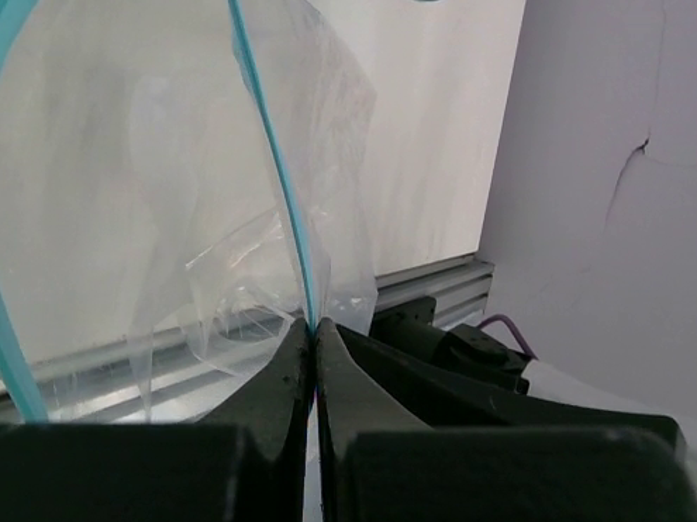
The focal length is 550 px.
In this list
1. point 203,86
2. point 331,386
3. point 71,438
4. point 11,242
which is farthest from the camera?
point 203,86

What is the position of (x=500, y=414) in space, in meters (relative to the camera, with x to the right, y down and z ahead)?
(0.050, 0.051, 0.188)

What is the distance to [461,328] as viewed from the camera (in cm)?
54.8

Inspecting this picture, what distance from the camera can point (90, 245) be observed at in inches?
10.62

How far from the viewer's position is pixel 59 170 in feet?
0.81

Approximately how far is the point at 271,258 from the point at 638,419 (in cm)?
23.6

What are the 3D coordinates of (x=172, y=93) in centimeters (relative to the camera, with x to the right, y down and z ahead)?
(-9.4, -9.0, 28.6)

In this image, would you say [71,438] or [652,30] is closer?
[71,438]

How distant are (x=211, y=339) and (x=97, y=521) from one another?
334mm

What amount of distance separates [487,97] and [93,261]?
20.70 inches

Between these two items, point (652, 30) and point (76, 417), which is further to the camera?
point (652, 30)

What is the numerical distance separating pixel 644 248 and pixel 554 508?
773 mm

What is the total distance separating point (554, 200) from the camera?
769 mm

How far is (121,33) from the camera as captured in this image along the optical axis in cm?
25.4

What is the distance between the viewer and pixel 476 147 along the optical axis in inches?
26.45

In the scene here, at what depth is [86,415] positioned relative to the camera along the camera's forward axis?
0.29m

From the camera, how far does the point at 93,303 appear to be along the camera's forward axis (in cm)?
28.0

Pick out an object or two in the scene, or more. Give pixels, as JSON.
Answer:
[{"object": "clear zip-top bag", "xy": [186, 161]}]
